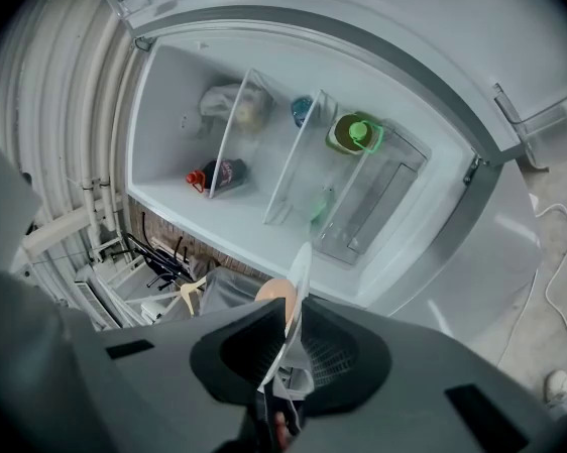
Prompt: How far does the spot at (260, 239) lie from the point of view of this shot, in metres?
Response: It's 0.414 metres away.

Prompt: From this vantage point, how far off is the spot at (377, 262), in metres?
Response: I'd estimate 0.327 metres.

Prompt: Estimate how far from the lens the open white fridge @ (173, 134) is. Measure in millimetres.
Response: Roughly 414 millimetres.

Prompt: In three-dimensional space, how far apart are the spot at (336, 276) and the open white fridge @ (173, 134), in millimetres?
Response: ~688 millimetres

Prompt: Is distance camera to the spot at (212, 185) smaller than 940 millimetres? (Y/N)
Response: Y

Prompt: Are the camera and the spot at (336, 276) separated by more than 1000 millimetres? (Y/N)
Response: N

